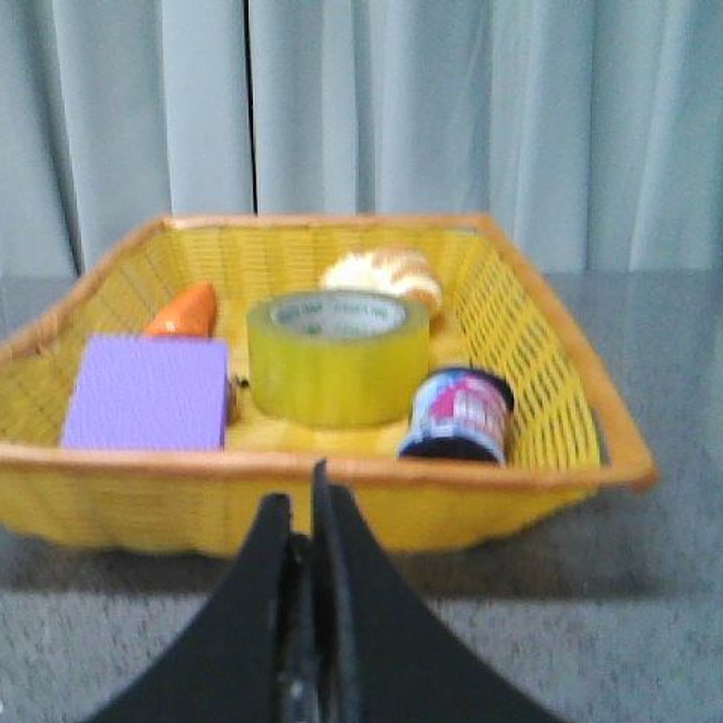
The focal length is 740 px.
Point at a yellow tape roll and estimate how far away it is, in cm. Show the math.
Pixel: (336, 357)
Endpoints: (250, 359), (428, 359)
Size in the image = 428 − 250 = 178 px
Actual size ≈ 10.4 cm
Distance from the camera = focal length × actual size ÷ size in the image = 740 × 10.4 ÷ 178 = 43.2 cm
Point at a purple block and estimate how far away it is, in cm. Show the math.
Pixel: (145, 392)
Endpoints: (76, 391), (225, 397)
Size in the image = √((225 − 76)² + (397 − 391)²) = 149 px
Actual size ≈ 6.0 cm
Distance from the camera = focal length × actual size ÷ size in the image = 740 × 6.0 ÷ 149 = 29.8 cm
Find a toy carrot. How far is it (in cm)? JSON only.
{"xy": [189, 315], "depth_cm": 50.5}
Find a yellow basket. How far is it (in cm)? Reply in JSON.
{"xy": [434, 505], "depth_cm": 27.4}
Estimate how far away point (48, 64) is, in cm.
74.1
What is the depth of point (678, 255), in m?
0.74
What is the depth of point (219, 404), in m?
0.30
